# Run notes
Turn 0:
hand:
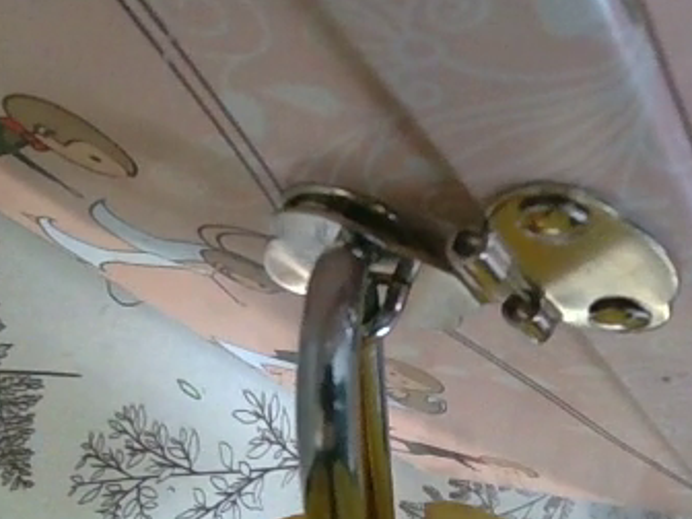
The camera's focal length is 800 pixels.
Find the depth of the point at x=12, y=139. About 87 millimeters.
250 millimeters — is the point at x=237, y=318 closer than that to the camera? Yes.
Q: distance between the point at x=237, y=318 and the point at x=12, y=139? About 45 millimeters.
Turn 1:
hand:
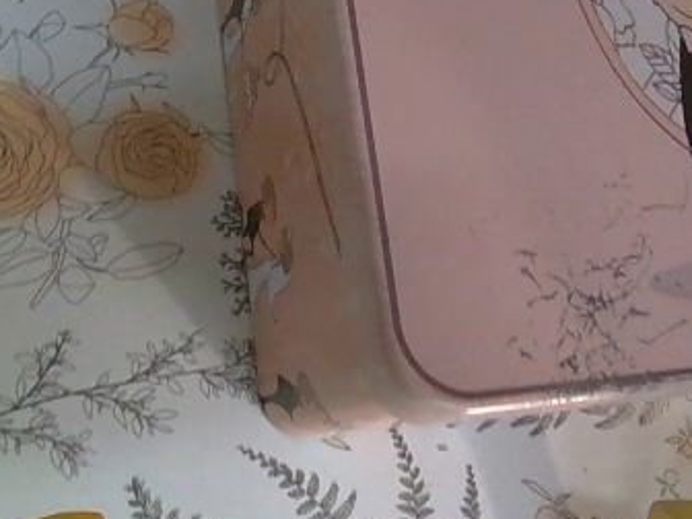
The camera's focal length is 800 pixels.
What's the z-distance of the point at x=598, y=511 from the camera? About 248 millimeters.
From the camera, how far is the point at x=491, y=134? About 163 millimeters.
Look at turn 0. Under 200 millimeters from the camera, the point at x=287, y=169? Yes.
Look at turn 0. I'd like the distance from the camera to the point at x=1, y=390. About 106 millimeters.
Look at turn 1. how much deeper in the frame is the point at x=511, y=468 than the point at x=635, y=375 About 80 millimeters.
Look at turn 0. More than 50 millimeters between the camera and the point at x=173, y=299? Yes.
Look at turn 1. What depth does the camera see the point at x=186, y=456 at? About 205 millimeters.
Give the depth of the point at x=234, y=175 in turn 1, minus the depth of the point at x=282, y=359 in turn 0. 96 millimeters.
